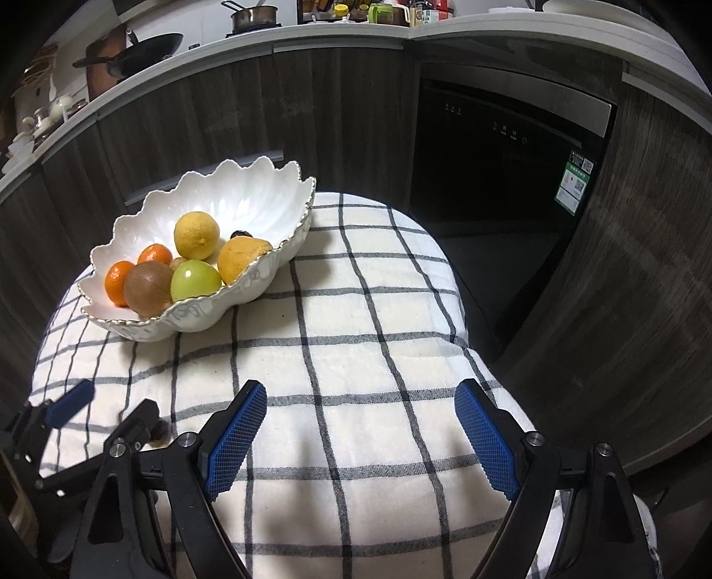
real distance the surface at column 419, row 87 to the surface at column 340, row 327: 756 mm
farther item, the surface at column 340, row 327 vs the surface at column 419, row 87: the surface at column 419, row 87
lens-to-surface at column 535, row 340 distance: 420 mm
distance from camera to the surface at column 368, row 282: 259 mm
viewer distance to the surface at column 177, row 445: 64 mm
